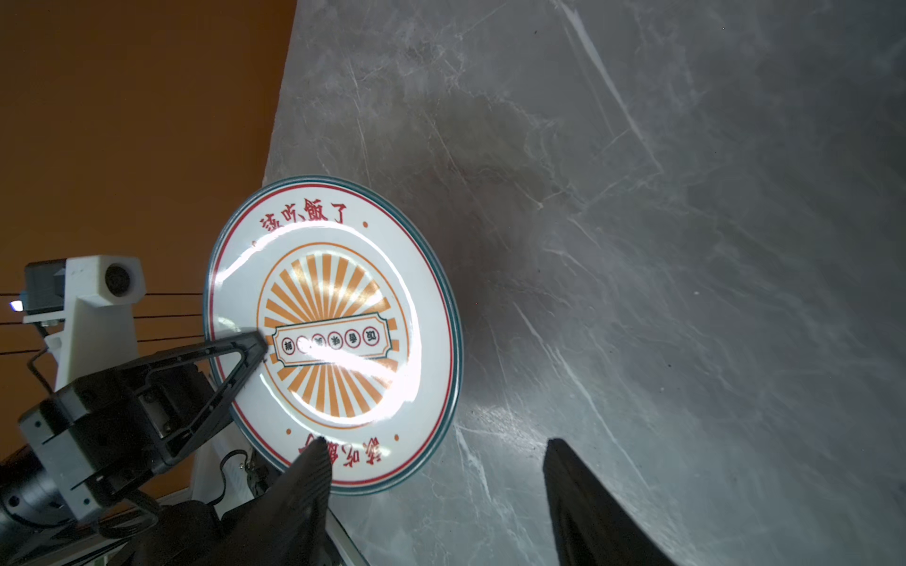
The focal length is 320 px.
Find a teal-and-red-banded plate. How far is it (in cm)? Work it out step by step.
Position in the image: (325, 272)
Endpoints: (281, 180), (389, 486)
Apparent size = √((389 − 281)² + (486 − 180)²) = 324 px
Physical size ≈ 17.9 cm
Depth = focal length × physical size ÷ apparent size = 320 × 17.9 ÷ 324 = 17.7 cm
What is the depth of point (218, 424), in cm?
21.5
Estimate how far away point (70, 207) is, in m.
0.39
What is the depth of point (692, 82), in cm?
17.3
